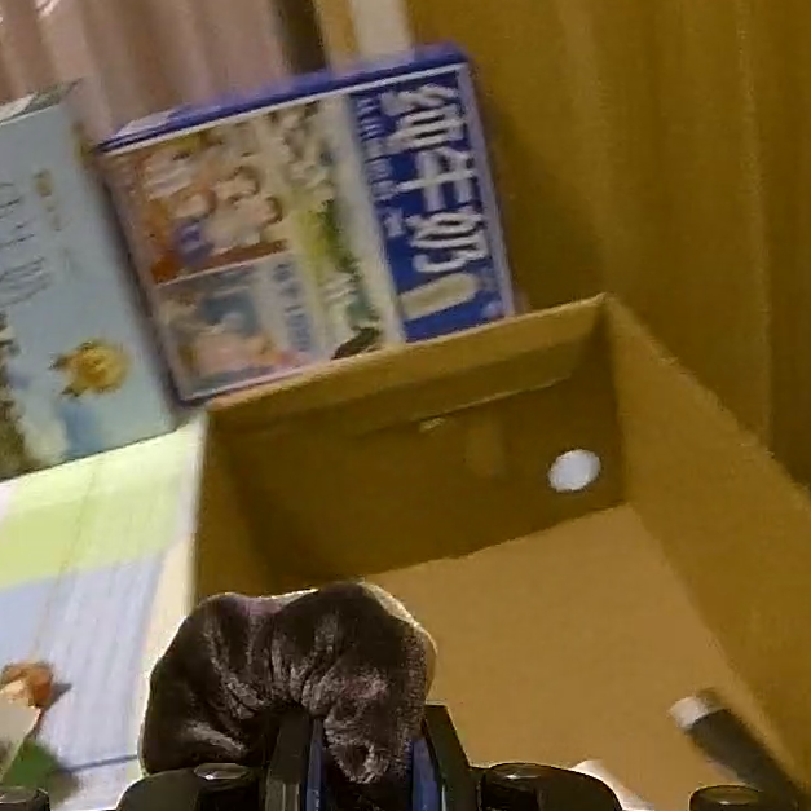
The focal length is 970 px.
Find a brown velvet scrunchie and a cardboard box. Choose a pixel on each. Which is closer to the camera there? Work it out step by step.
Brown velvet scrunchie: at (347, 655), depth ~ 13.5 cm
Cardboard box: at (317, 217), depth ~ 68.6 cm
Comparison: 13.5 < 68.6
Closer to the camera: brown velvet scrunchie
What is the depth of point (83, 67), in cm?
135.9
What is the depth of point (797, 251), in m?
0.847
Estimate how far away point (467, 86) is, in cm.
63.7
